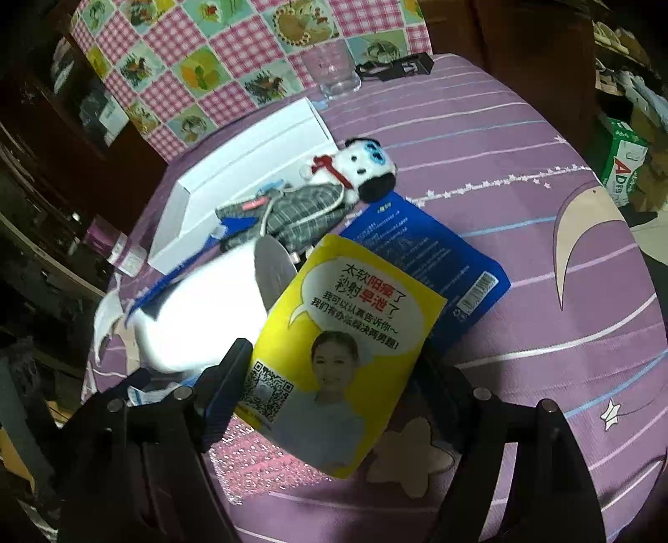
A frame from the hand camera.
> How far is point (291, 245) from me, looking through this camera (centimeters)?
18.8
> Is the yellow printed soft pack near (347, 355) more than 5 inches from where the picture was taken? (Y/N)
N
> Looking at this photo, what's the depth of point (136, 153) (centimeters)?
57.5
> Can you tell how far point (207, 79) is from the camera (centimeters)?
39.7
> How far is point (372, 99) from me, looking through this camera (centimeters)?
31.1
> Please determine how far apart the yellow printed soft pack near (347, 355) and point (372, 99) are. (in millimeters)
366
